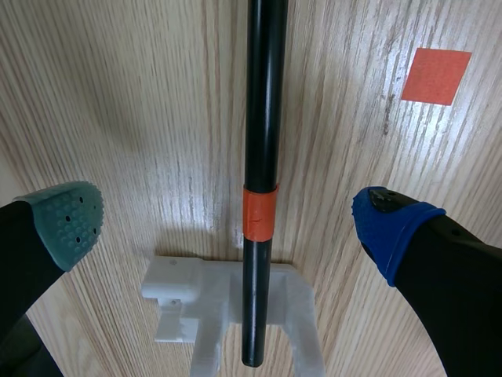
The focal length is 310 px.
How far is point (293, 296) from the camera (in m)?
0.150
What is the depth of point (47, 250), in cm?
8.2
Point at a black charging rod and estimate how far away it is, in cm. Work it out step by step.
Position in the image: (263, 118)
Edge pixels: (244, 183), (276, 183)
Apparent span = 276 - 244 = 32 px
Actual span ≈ 1.1 cm
Depth = focal length * actual span / apparent span = 310 * 1.1 / 32 = 10.7 cm
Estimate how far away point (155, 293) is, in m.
0.141
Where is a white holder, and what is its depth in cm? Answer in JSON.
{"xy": [176, 287], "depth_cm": 14.2}
